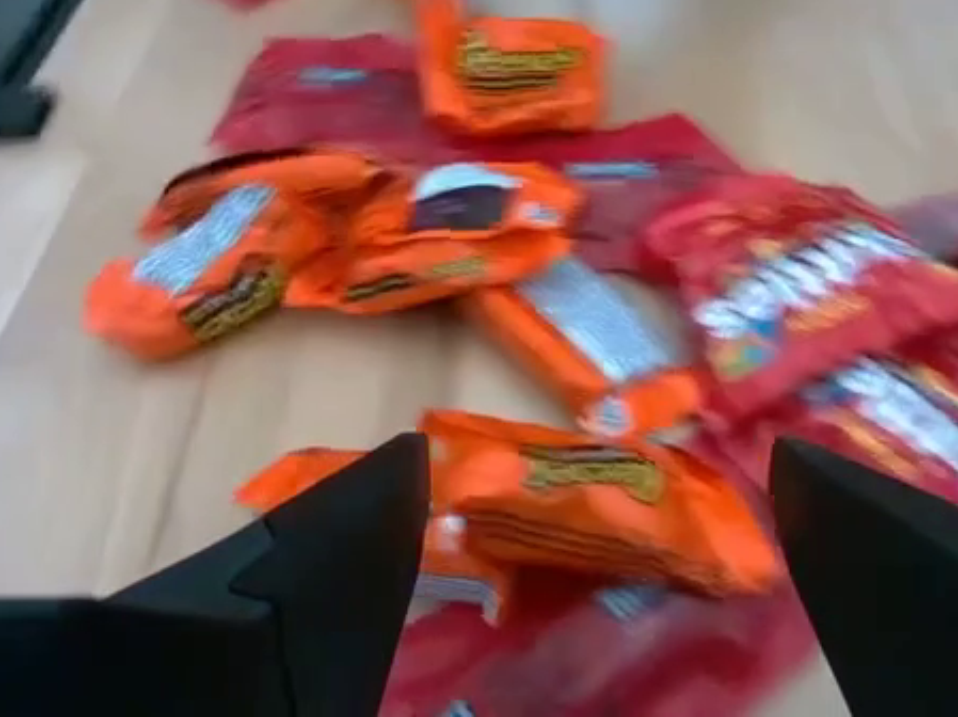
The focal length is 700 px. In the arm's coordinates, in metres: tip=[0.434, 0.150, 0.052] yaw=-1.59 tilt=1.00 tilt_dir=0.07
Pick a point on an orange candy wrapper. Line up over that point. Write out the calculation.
Orange candy wrapper: at (617, 511)
Where the gripper would land: (615, 528)
Gap right in the picture: about 0.001 m
Gap up in the picture: about 0.004 m
Picture right, in the arm's axes = (cos(yaw), sin(yaw)) = (cos(-1.59), sin(-1.59)) = (-0.019, -1.000)
Picture up, in the arm's axes = (-sin(yaw), cos(yaw)) = (1.000, -0.019)
Move = gap right * picture right + gap up * picture up = 0.001 * (-0.019, -1.000) + 0.004 * (1.000, -0.019) = (0.004, -0.001) m
New position = tip + move = (0.434, 0.150) + (0.004, -0.001) = (0.438, 0.149) m
Distance to move = sqrt(0.004^2 + (-0.001)^2) = 0.004 m
Lined up already (within 0.02 m)? 0.004 < 0.02, so yes
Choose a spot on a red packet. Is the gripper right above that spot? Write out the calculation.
Red packet: at (813, 291)
Where the gripper would land: (615, 528)
Gap right in the picture: about 0.050 m
Gap up in the picture: about 0.055 m
Picture right, in the arm's axes = (cos(yaw), sin(yaw)) = (cos(-1.59), sin(-1.59)) = (-0.019, -1.000)
Picture up, in the arm's axes = (-sin(yaw), cos(yaw)) = (1.000, -0.019)
Move = gap right * picture right + gap up * picture up = 0.050 * (-0.019, -1.000) + 0.055 * (1.000, -0.019) = (0.054, -0.051) m
New position = tip + move = (0.434, 0.150) + (0.054, -0.051) = (0.488, 0.099) m
Distance to move = sqrt(0.054^2 + (-0.051)^2) = 0.074 m
Lined up (within 0.02 m)? 0.074 >= 0.02, so no
